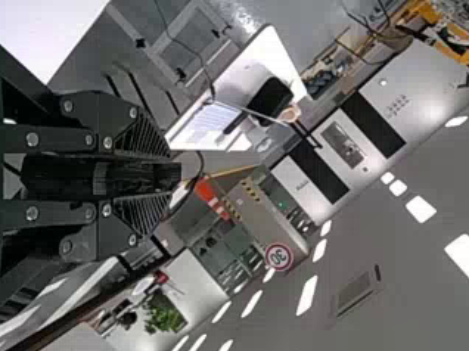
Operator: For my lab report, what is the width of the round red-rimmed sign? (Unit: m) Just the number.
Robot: 0.42
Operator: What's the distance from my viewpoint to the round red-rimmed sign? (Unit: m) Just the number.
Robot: 5.00
